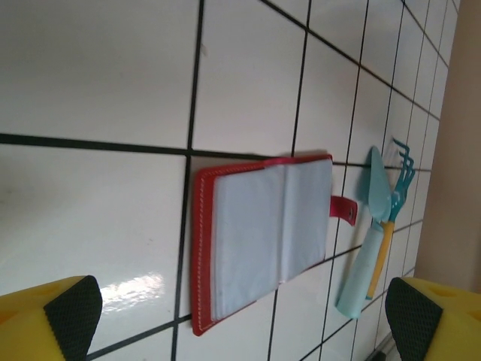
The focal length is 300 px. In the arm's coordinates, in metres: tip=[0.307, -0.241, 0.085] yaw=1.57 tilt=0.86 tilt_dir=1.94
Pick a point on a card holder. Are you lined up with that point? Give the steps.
Card holder: pixel (261, 213)
Going straight down, the gripper lands at: (127, 233)
Error right in the picture ≈ 0.089 m
Error up in the picture ≈ -0.008 m (measured parallel to the ground, though from here the point appears above the landing spot)
Picture right, in the arm's axes = (cos(yaw), sin(yaw)) = (cos(1.57), sin(1.57)) = (0.001, 1.000)
Picture up, in the arm's axes = (-sin(yaw), cos(yaw)) = (-1.000, 0.001)
Move = error right × picture right + error up × picture up = 0.089 × (0.001, 1.000) + (-0.008) × (-1.000, 0.001) = (0.008, 0.089) m
Goal = tip + move = (0.307, -0.241) + (0.008, 0.089) = (0.315, -0.152) m
Length of the move = √(0.008² + 0.089²) = 0.089 m
Lined up (within 0.02 m)? 0.089 ≥ 0.02, so no
